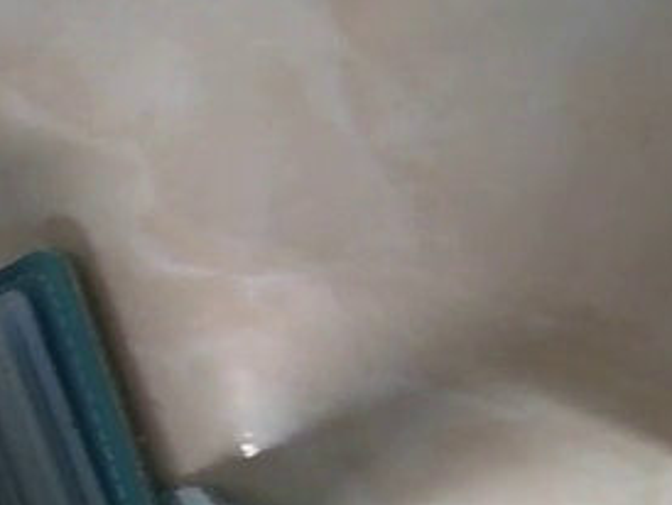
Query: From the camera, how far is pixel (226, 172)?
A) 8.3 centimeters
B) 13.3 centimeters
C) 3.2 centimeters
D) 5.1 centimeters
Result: B)
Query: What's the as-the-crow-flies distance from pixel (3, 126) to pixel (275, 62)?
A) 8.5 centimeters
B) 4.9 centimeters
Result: B)
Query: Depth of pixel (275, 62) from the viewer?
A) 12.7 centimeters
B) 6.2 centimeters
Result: A)
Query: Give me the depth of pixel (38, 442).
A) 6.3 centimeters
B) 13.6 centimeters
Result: B)
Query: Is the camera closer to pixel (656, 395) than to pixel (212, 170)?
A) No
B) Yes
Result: B)
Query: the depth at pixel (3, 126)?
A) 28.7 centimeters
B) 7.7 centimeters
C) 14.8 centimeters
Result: C)
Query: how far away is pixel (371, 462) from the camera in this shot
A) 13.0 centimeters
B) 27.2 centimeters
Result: A)
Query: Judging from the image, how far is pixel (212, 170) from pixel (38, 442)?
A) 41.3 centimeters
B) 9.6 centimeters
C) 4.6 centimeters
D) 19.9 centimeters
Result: C)
